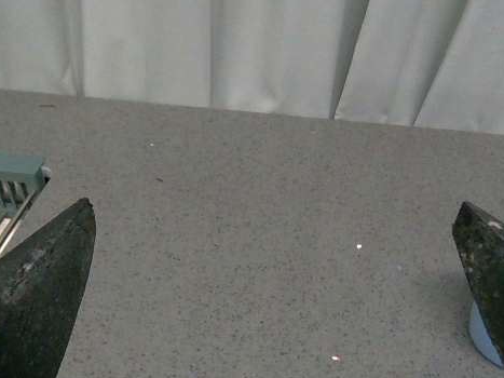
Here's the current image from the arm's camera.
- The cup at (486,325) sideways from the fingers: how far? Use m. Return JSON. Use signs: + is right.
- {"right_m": 0.043}
